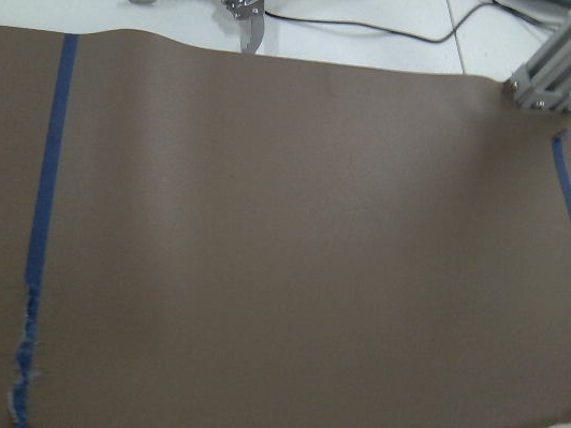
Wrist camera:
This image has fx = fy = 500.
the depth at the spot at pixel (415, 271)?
About 36.3 cm from the camera.
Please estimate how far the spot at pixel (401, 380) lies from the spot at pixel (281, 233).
They're about 13.0 cm apart.
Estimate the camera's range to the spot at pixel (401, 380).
Estimated at 33.1 cm.
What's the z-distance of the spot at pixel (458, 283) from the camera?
That's 36.7 cm.
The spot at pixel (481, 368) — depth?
Approximately 34.5 cm.
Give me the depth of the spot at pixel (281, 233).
The spot at pixel (281, 233) sits about 35.6 cm away.
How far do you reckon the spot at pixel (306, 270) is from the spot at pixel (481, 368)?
Just about 14.1 cm.
